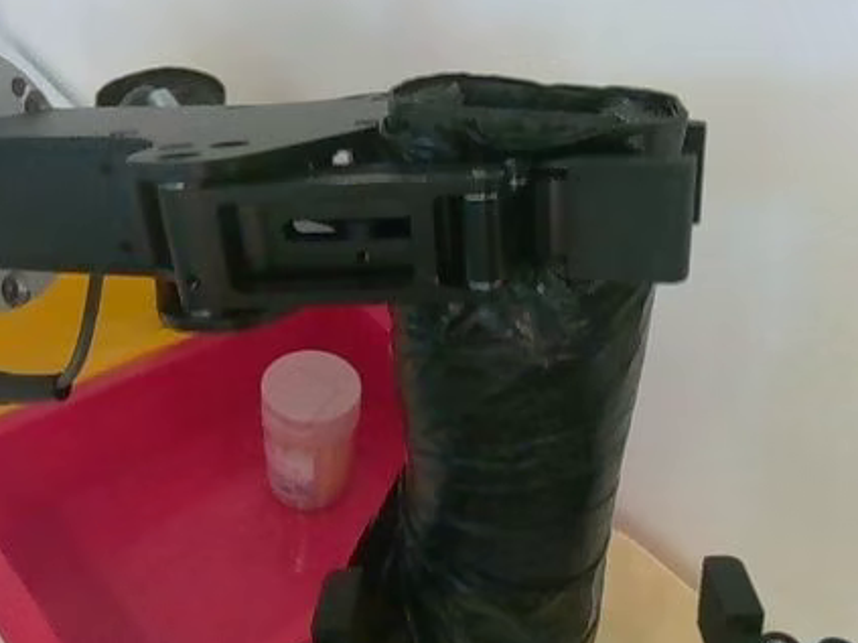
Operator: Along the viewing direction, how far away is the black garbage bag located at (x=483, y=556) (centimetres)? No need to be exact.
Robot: The depth is 15cm.
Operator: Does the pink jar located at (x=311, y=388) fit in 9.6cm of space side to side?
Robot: Yes.
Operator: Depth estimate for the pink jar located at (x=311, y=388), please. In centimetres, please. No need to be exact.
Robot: I'd say 39cm.
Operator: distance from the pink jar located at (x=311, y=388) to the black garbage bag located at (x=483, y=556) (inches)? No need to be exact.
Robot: The distance is about 10in.
